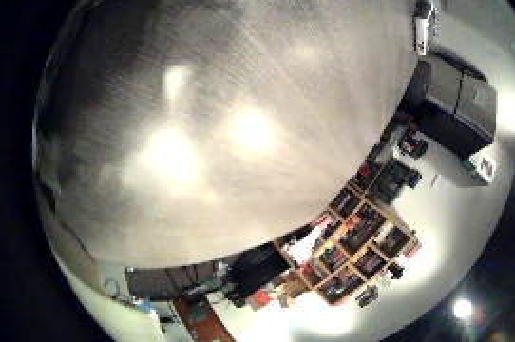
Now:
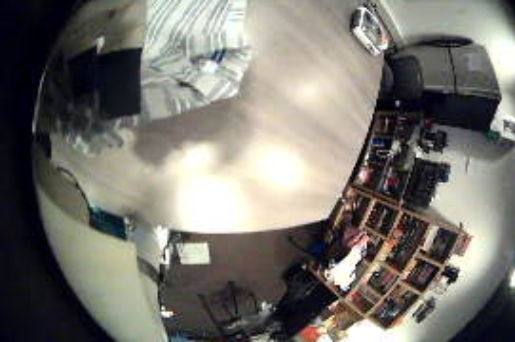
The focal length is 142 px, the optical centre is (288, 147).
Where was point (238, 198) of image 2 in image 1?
[225, 231]
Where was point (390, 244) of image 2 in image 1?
[346, 227]
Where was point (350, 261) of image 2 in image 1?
[310, 239]
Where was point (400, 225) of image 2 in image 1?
[359, 212]
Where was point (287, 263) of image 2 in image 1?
hidden
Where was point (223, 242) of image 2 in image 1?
hidden
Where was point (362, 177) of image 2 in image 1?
hidden
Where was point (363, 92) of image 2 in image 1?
[398, 91]
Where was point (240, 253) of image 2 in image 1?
hidden
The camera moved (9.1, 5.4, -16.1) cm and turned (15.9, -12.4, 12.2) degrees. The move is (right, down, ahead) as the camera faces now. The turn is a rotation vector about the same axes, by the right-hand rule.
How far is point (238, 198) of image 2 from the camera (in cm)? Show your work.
Match in image 1: (225, 231)
Lens distortion: too large to triangulate
Depth by eye: about 30.1 cm
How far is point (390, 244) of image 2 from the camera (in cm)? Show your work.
Match in image 1: (346, 227)
Lens distortion: too large to triangulate
Depth by eye: about 120.8 cm
